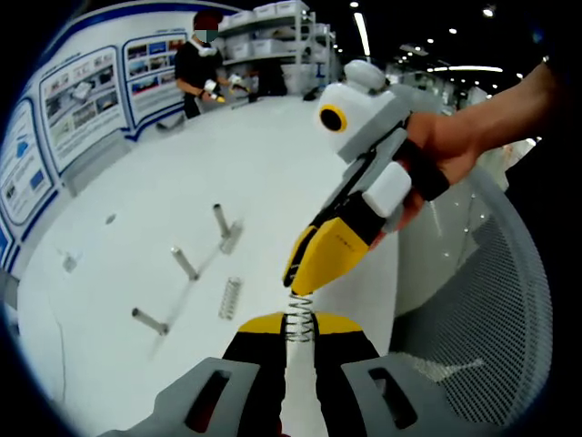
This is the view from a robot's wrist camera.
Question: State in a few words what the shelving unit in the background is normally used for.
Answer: Storing things

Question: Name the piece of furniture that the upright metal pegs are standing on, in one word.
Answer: Table

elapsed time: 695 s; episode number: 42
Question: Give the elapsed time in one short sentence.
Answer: The elapsed time is 695 s.

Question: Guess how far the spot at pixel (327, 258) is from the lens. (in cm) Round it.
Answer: The spot at pixel (327, 258) lies at roughly 10 centimeters from the camera.

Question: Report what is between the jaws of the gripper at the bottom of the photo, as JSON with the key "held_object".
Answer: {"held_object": "metal spring"}

